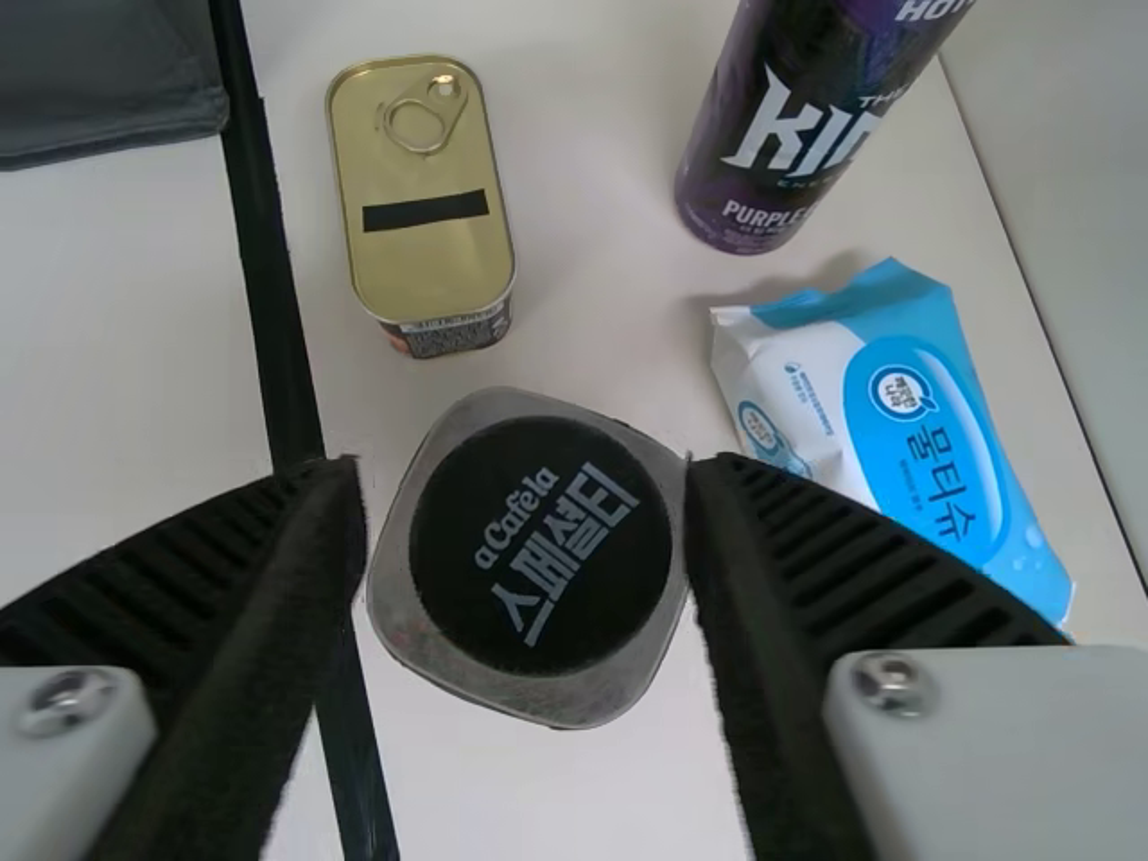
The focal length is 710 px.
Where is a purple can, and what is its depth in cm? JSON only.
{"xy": [811, 72], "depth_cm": 19.2}
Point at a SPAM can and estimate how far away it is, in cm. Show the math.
Location: (424, 210)
Edge pixels: (403, 58), (445, 353)
Apparent size = √((445 − 403)² + (353 − 58)²) = 298 px
Real size ≈ 10.8 cm
Depth = focal length × real size / apparent size = 710 × 10.8 / 298 = 25.7 cm
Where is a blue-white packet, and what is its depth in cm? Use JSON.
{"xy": [851, 390], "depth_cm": 23.4}
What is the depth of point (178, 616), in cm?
7.8
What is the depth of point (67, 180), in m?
0.29
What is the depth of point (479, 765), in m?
0.25
